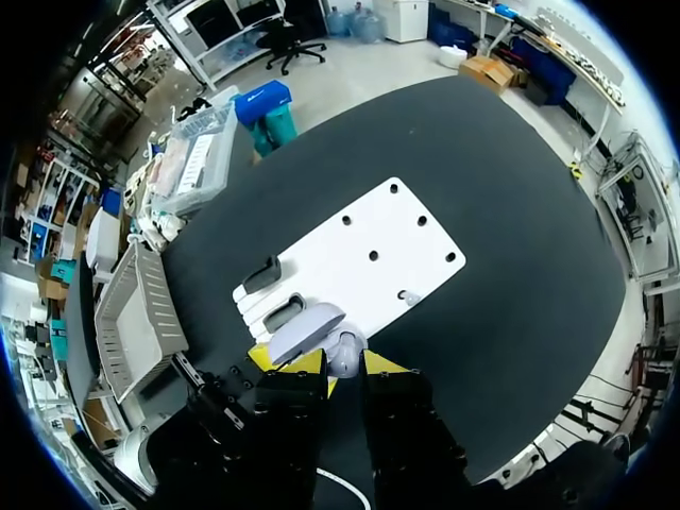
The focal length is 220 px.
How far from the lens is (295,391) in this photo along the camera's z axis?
0.245 ft

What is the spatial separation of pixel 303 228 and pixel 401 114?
281mm

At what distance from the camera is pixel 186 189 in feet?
1.712

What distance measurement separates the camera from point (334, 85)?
4.511ft

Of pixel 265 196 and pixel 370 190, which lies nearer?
pixel 370 190

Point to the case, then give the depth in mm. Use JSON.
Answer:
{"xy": [305, 334], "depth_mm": 101}

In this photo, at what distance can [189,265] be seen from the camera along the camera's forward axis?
344mm

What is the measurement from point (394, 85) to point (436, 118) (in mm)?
1516

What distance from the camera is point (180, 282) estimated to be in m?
0.341

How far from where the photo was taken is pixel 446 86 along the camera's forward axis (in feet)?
1.118

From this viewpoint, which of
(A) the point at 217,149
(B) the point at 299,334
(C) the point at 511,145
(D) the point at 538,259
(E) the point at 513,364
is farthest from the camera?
(A) the point at 217,149

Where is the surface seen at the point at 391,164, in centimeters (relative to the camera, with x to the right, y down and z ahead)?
(7.2, -15.9, 31.7)

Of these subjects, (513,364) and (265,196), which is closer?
(513,364)

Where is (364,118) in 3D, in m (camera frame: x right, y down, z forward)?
(0.037, -0.271, 0.344)

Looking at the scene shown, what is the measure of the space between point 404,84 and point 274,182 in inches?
67.28

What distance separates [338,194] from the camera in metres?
0.319

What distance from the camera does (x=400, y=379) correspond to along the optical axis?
8.1 centimetres

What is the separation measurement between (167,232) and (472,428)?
3.250ft
